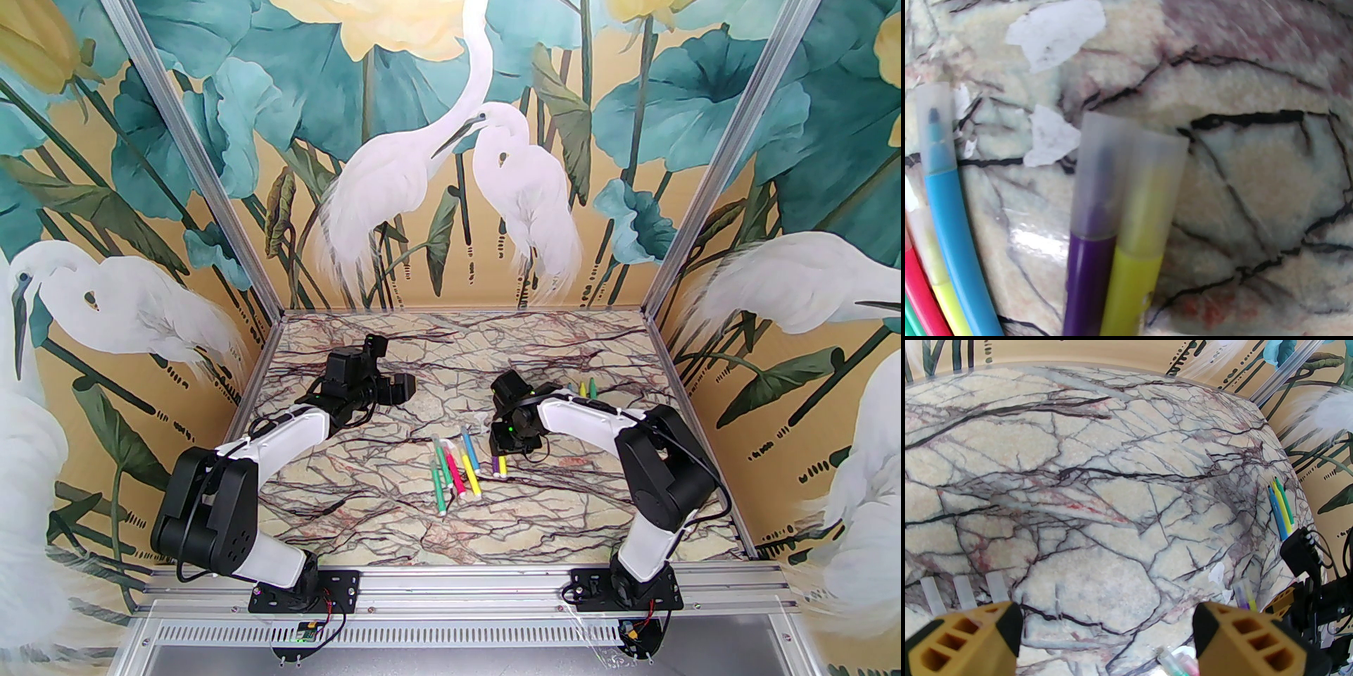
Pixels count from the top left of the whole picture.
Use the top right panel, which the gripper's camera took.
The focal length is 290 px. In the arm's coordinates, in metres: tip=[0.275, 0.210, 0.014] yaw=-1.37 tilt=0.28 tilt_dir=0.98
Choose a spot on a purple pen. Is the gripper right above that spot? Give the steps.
Purple pen: at (1088, 285)
Where the gripper would land: (1132, 334)
Offset right in the image ≈ -0.015 m
Offset up in the image ≈ 0.018 m
Image right, in the arm's axes = (cos(yaw), sin(yaw)) = (cos(-1.37), sin(-1.37)) = (0.199, -0.980)
Image up, in the arm's axes = (-sin(yaw), cos(yaw)) = (0.980, 0.199)
Move = offset right * image right + offset up * image up = -0.015 * (0.199, -0.980) + 0.018 * (0.980, 0.199) = (0.015, 0.018) m
Goal = tip + move = (0.275, 0.210) + (0.015, 0.018) = (0.290, 0.228) m
Length of the move = sqrt(0.015^2 + 0.018^2) = 0.023 m
Lined up (within 0.02 m)? 0.023 >= 0.02, so no
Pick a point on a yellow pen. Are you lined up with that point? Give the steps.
Yellow pen: at (1132, 294)
Where the gripper would land: (1132, 334)
Offset right in the image ≈ -0.001 m
Offset up in the image ≈ 0.017 m
Image right, in the arm's axes = (cos(yaw), sin(yaw)) = (cos(-1.37), sin(-1.37)) = (0.199, -0.980)
Image up, in the arm's axes = (-sin(yaw), cos(yaw)) = (0.980, 0.199)
Move = offset right * image right + offset up * image up = -0.001 * (0.199, -0.980) + 0.017 * (0.980, 0.199) = (0.016, 0.004) m
Goal = tip + move = (0.275, 0.210) + (0.016, 0.004) = (0.291, 0.214) m
Length of the move = sqrt(0.016^2 + 0.004^2) = 0.016 m
Lined up (within 0.02 m)? 0.016 < 0.02, so yes
